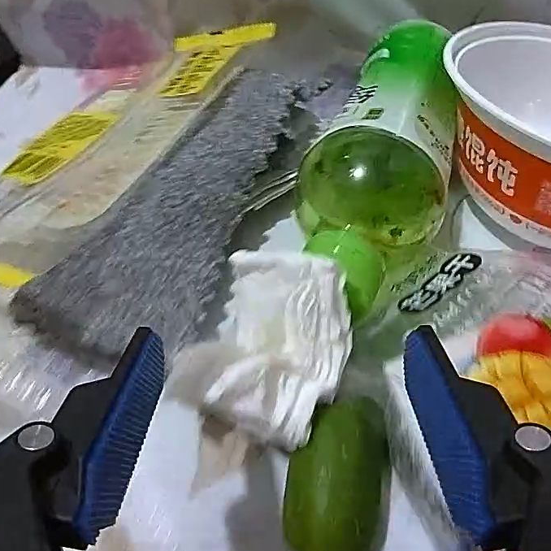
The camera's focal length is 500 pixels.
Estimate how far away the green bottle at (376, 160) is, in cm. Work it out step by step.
Real size ≈ 5.7 cm
Opposite edges: (327, 130), (444, 202)
Apparent size = √((444 - 327)² + (202 - 130)²) = 137 px
Depth = focal length × real size / apparent size = 500 × 5.7 / 137 = 20.8 cm
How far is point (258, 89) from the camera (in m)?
0.25
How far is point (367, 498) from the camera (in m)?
0.13
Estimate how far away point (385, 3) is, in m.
0.30
